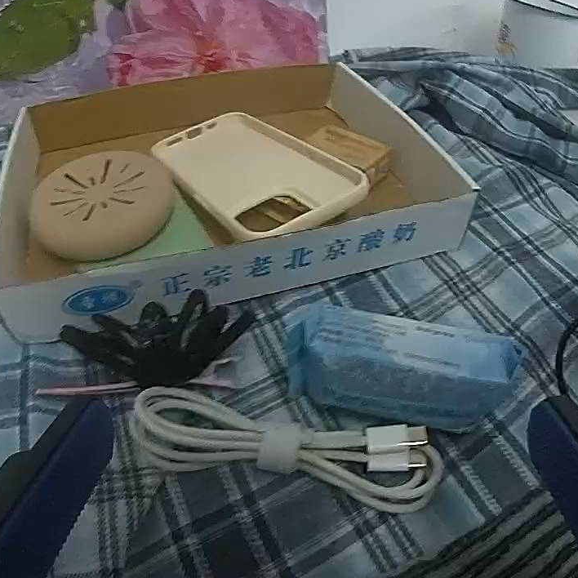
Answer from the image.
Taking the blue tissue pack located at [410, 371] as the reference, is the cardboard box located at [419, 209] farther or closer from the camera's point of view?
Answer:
Farther.
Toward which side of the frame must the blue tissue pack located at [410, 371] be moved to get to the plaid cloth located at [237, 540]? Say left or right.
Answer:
Left.
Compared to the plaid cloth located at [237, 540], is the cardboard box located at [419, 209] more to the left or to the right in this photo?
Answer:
Right.
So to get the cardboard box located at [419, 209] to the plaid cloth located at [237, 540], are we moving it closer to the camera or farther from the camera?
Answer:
Closer.
